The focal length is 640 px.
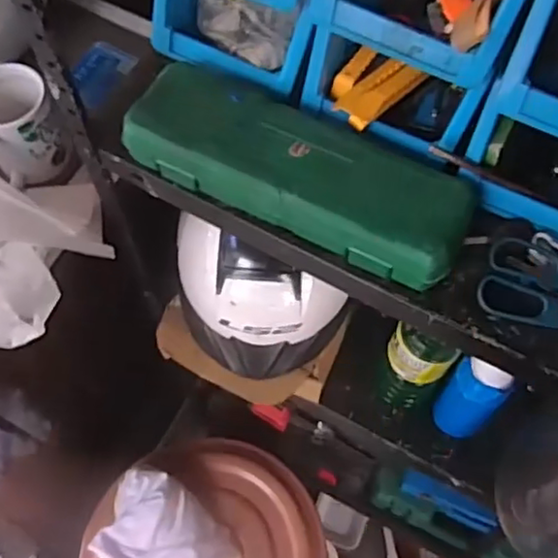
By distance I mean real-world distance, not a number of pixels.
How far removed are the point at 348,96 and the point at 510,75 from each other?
6.26 inches

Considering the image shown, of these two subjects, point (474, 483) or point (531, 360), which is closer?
point (531, 360)

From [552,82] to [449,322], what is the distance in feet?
0.632

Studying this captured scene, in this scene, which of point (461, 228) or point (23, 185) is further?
point (23, 185)

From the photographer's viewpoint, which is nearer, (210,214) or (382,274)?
(382,274)

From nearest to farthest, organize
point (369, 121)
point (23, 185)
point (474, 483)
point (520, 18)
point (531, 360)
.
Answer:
point (520, 18) < point (531, 360) < point (369, 121) < point (23, 185) < point (474, 483)

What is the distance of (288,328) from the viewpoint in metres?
0.744

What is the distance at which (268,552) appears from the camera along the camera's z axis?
0.997 metres

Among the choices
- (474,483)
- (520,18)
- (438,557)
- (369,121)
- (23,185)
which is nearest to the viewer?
(520,18)

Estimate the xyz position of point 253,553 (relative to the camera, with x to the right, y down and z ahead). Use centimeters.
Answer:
(-3.8, 42.9, 99.8)

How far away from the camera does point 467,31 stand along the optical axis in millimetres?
425

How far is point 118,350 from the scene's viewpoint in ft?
4.524

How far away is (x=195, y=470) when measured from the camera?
103.3 cm

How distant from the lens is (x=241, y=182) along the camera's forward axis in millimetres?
507

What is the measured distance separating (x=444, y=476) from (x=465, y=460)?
0.115 feet

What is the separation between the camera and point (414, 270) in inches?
18.83

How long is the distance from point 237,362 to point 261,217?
29.5 cm

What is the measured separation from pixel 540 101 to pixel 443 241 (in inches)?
4.58

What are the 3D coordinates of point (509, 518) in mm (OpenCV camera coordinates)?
(282, 292, 763)

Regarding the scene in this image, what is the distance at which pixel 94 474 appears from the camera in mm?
1384

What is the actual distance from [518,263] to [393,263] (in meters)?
0.120

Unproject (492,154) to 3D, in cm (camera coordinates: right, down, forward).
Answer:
(17.4, -10.1, 51.8)

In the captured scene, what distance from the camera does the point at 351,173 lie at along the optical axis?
51.3cm
